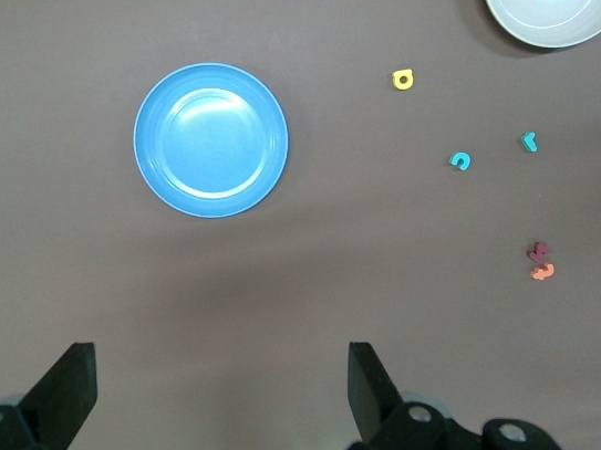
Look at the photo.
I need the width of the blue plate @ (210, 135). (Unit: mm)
195mm
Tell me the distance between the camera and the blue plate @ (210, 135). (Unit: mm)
562mm
